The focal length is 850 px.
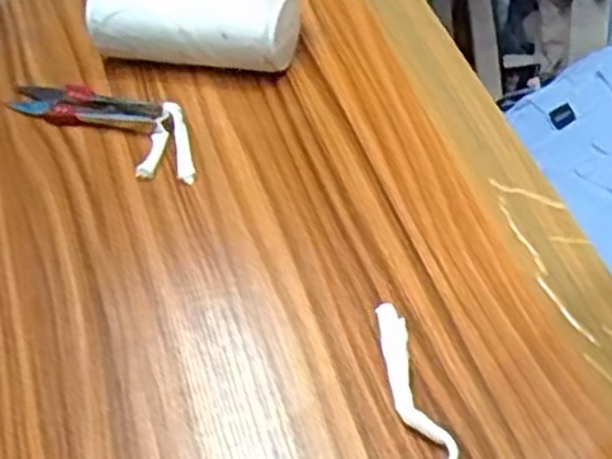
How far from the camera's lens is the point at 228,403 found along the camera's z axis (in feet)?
1.171

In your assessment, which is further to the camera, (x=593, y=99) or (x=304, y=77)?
(x=593, y=99)

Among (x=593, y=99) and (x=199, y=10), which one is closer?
(x=199, y=10)

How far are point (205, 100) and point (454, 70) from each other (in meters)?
0.141

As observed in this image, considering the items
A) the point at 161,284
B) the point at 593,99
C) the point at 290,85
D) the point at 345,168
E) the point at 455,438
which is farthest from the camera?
the point at 593,99

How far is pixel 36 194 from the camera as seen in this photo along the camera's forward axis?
0.447 meters

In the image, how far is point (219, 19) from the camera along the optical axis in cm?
47.7

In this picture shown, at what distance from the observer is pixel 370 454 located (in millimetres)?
332

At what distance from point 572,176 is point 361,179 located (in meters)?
0.553

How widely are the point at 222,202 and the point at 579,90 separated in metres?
0.697

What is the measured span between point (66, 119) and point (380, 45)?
18.6 centimetres

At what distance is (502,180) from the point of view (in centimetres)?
42.0

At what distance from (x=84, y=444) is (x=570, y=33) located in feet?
2.980

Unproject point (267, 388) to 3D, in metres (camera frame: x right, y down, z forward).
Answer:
(-0.016, 0.068, 0.359)

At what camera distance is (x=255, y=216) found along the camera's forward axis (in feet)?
1.405

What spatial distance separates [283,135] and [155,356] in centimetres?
15.1

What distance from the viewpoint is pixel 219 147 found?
1.511ft

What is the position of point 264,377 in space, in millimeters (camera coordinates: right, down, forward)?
(-18, 64, 363)

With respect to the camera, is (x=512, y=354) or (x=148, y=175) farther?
(x=148, y=175)

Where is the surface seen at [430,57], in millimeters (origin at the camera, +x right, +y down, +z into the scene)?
(73, -100, 503)

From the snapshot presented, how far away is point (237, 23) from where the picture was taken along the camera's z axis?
1.561 feet

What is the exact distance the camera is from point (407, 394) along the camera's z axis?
13.33 inches

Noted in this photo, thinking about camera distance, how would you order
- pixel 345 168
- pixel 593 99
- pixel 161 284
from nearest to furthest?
pixel 161 284, pixel 345 168, pixel 593 99
